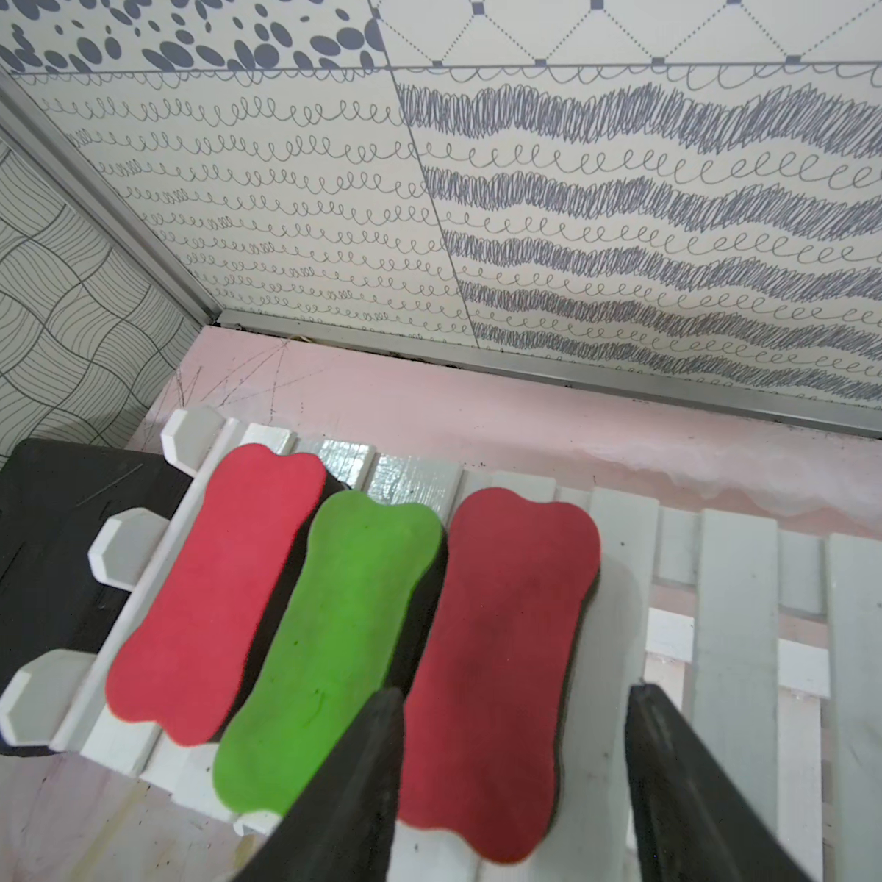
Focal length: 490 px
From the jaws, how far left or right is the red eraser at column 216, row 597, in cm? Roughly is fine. Left: 8 cm
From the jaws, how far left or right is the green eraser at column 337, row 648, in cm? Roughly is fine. Left: 4 cm
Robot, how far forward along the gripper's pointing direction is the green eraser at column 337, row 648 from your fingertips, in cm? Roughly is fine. 2 cm
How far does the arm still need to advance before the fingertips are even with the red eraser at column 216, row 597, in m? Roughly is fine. 0.03 m
